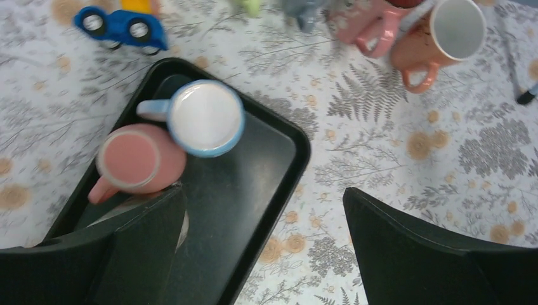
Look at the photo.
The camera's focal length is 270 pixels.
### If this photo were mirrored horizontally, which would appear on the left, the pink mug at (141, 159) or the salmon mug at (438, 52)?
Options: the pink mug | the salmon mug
the salmon mug

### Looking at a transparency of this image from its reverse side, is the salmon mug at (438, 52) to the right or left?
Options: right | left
left

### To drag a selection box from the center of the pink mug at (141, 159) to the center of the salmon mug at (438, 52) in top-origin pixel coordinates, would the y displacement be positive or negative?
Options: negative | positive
negative

